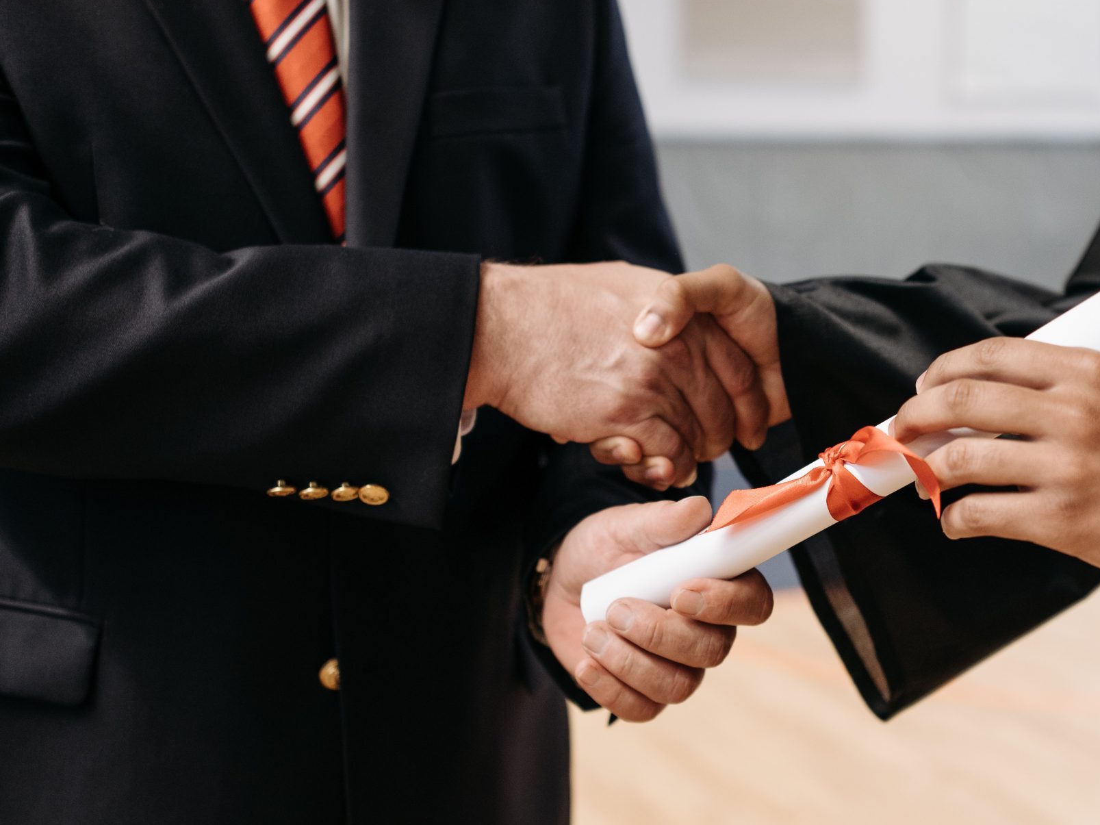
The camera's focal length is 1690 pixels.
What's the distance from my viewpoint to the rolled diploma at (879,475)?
about 72.7 cm
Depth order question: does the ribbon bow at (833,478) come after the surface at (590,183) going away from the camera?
no
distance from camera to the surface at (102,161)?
about 81.6 cm
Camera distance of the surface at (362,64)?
about 87.6 cm
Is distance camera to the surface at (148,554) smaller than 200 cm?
yes
